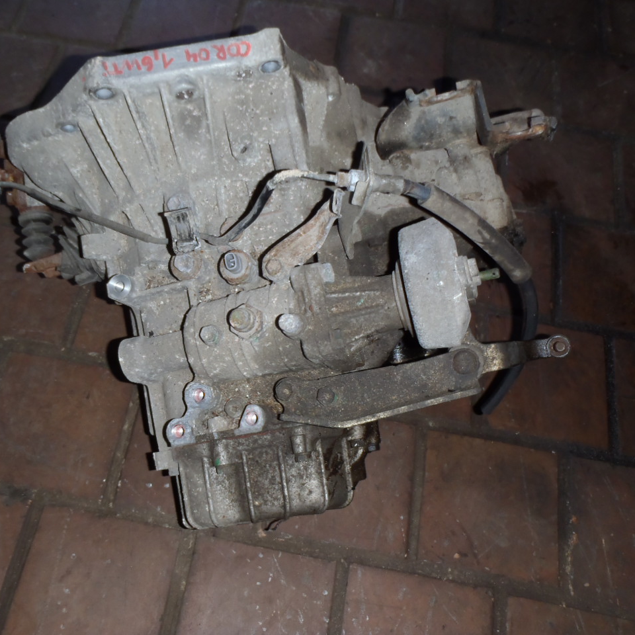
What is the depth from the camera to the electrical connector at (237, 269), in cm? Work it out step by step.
Edge pixels: (235, 249), (235, 284)
Physical size across the view: about 2.9 cm
Apparent size = 284 - 249 = 35 px
Focal length: about 680 px
Depth = focal length * physical size / apparent size = 680 * 2.9 / 35 = 56.3 cm
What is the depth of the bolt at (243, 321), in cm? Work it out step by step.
Edge pixels: (227, 321), (263, 321)
Physical size across the view: about 2.9 cm
Apparent size = 263 - 227 = 36 px
Depth = focal length * physical size / apparent size = 680 * 2.9 / 36 = 54.8 cm
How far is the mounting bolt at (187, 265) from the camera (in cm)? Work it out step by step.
Edge pixels: (169, 265), (201, 265)
Physical size across the view: about 2.6 cm
Apparent size = 201 - 169 = 32 px
Depth = focal length * physical size / apparent size = 680 * 2.6 / 32 = 55.2 cm
